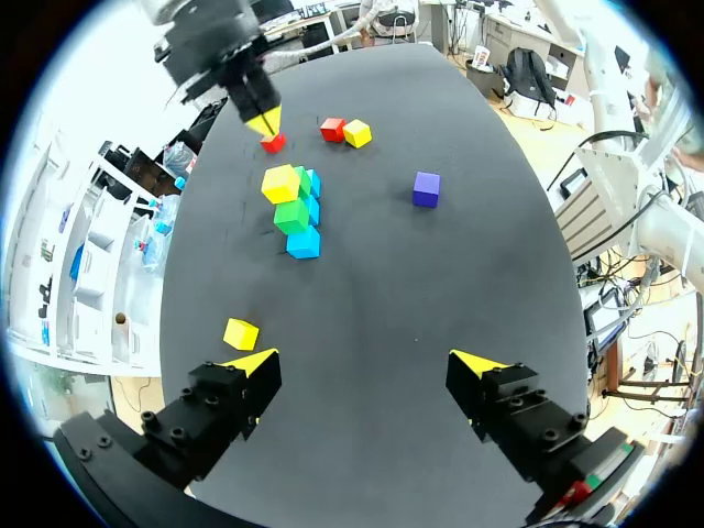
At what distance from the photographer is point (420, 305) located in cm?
24.5

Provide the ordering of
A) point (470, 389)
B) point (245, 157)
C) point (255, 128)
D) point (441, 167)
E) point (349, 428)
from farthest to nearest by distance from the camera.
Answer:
point (245, 157) > point (441, 167) > point (349, 428) > point (255, 128) > point (470, 389)

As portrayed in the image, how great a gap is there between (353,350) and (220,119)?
0.710m

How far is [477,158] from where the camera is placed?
28.6cm

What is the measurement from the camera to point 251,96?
16.4cm

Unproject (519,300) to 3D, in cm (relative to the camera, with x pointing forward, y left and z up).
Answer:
(22.3, -18.2, -3.7)

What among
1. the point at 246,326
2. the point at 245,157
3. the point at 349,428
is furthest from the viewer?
the point at 245,157

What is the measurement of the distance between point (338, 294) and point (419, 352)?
0.112 m

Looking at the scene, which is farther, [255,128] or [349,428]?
[349,428]

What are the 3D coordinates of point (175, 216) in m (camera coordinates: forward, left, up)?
(0.956, 1.043, 0.294)

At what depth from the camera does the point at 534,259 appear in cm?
23.2

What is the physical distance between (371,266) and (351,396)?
150 millimetres

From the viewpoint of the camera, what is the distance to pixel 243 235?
317 mm

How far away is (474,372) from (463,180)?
275 mm

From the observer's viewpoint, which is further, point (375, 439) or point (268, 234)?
point (268, 234)

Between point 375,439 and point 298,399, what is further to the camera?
point 298,399

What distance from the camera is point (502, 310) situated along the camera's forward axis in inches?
8.84

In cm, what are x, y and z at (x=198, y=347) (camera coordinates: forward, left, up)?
(27.8, 25.3, -12.1)

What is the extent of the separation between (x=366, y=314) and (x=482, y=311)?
0.130 meters

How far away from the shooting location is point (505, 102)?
3.989 feet

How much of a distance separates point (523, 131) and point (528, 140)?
0.097 m

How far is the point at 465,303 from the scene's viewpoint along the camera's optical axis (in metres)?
0.236

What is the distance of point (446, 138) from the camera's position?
30.7 centimetres
